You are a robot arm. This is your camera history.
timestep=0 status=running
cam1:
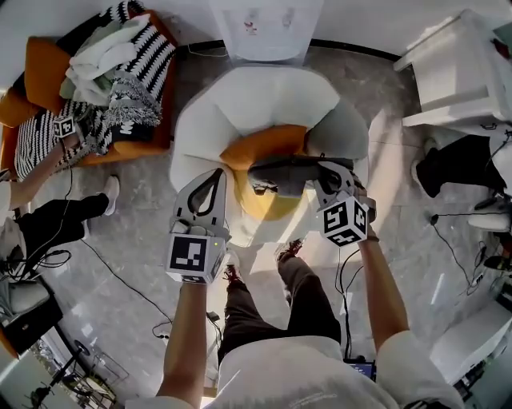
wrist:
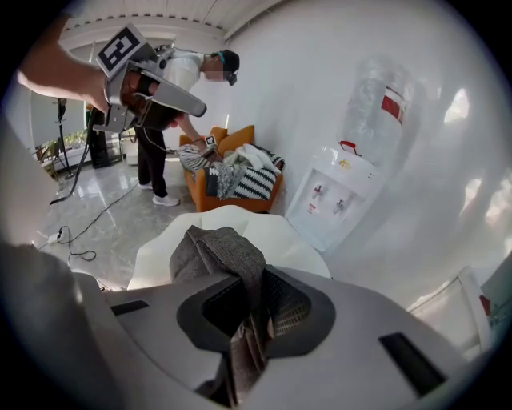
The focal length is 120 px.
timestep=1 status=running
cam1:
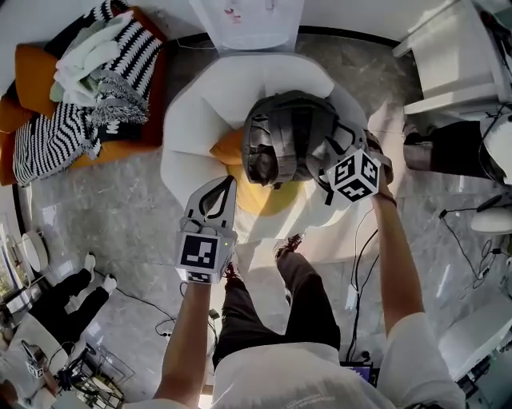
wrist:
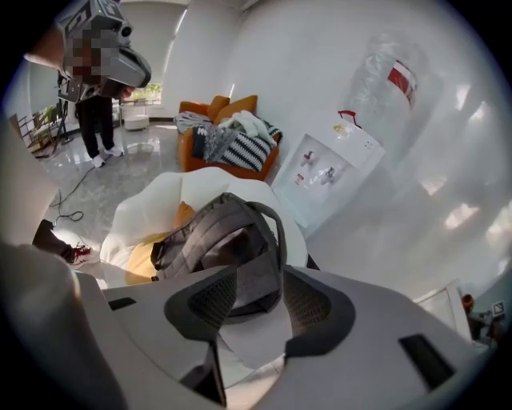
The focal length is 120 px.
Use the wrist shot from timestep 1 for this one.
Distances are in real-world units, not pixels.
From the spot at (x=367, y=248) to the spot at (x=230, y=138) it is 89.6 centimeters.
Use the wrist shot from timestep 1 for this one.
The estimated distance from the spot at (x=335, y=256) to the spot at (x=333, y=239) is 10.1 centimeters.
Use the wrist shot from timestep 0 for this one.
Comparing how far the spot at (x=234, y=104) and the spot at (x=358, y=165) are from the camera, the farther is the spot at (x=234, y=104).
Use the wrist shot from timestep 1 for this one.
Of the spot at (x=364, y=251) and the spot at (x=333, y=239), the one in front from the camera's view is the spot at (x=364, y=251).
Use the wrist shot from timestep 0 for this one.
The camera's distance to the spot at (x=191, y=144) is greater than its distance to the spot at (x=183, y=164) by 46.2 centimeters.
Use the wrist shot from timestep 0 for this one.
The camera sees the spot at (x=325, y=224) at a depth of 45.1 centimeters.
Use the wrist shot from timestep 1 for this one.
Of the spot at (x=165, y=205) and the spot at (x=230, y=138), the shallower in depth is the spot at (x=165, y=205).
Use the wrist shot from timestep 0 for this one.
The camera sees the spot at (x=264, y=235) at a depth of 48.2 centimeters.
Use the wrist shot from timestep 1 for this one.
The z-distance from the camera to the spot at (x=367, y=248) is 43.9 centimeters.
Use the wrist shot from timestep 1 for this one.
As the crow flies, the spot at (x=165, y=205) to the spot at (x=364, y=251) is 94.7 centimeters.
